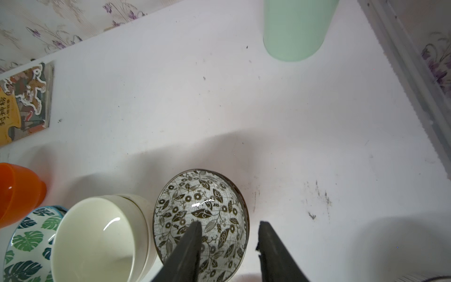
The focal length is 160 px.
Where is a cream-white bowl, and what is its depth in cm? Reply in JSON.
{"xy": [101, 244], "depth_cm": 21.2}
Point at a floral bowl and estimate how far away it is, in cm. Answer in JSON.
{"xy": [199, 196], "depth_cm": 22.6}
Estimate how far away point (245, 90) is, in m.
0.28
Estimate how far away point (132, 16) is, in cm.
41.2
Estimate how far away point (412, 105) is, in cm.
22.3
